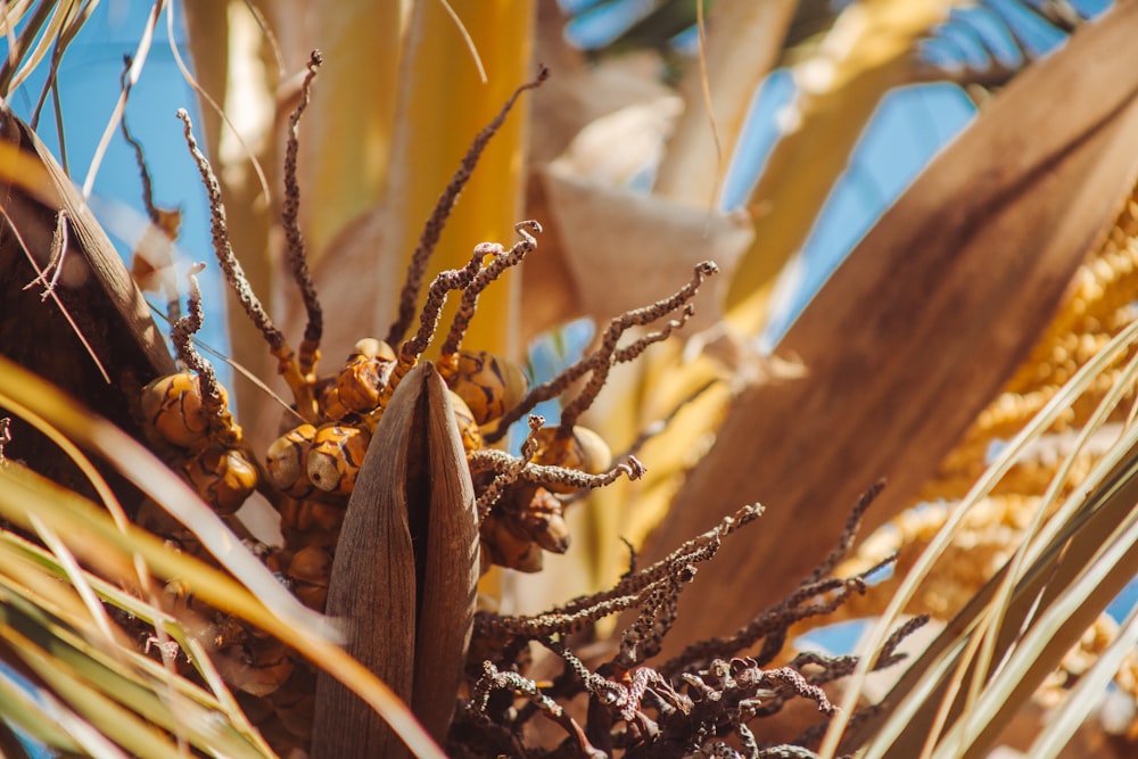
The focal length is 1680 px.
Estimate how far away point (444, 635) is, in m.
0.94
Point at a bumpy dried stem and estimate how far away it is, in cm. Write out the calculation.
Position in the image: (295, 230)
Edges: (306, 373), (313, 50)
Span in the image = √((313 - 306)² + (373 - 50)²) = 323 px
True span ≈ 19.4 cm
Depth = focal length · true span / span in the image = 1680 · 19.4 / 323 = 100.9 cm
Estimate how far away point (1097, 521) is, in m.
0.91
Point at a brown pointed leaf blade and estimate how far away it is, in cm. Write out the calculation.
Position in the image: (445, 566)
Edges: (442, 378), (442, 740)
Span in the image = 740 - 378 = 362 px
True span ≈ 20.0 cm
Depth = focal length · true span / span in the image = 1680 · 20.0 / 362 = 92.8 cm
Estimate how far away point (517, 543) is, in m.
1.01
